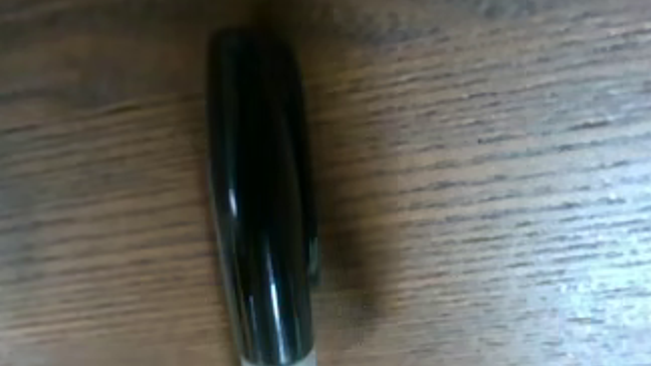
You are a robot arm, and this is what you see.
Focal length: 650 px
Prompt: distance from the surface at [475, 13] to the surface at [589, 111]? Answer in inches. Number only.
Response: 0.9

Prompt: Give me the range from the camera to the surface at [577, 188]. Answer in inches. Number only.
Response: 4.0

Prompt: Which has the larger depth value, the surface at [366, 354] or the surface at [475, 13]?
Response: surface at [366, 354]

Prompt: Please verify whether the lens is less than 7 in from the surface at [589, 111]. Answer yes or no.
Response: Yes.

Prompt: How far is it from the surface at [366, 354] over to the surface at [577, 188]? Answer in inches. Number only.
Response: 1.8

